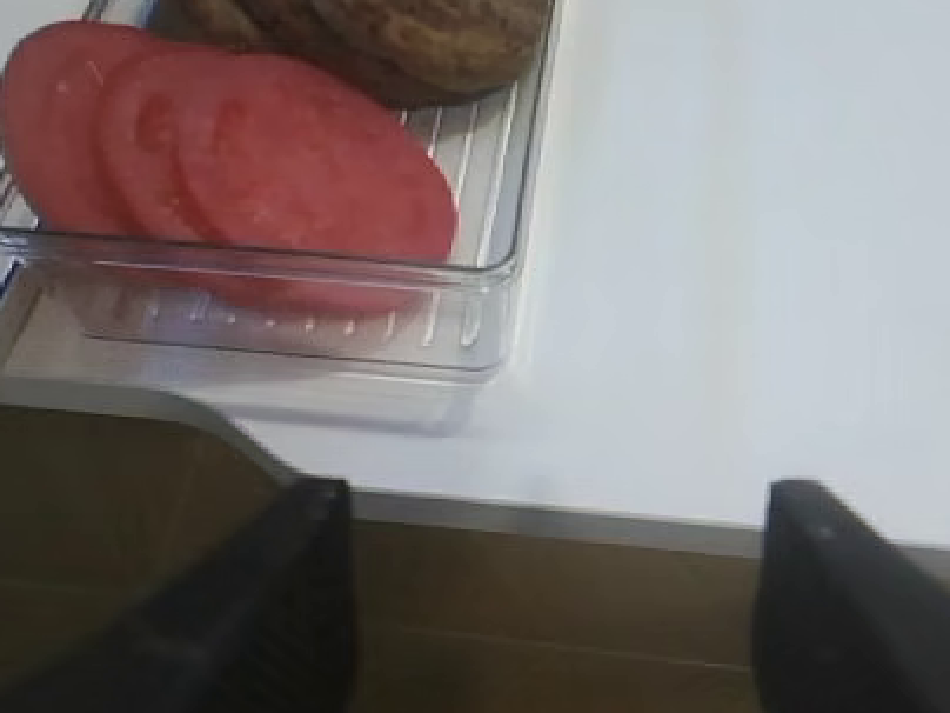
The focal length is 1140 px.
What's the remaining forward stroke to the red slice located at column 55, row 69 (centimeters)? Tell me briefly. 19.7 cm from the fingertips.
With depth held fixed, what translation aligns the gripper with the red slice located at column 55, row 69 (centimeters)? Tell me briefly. Roughly 12.9 cm left and 2.0 cm up.
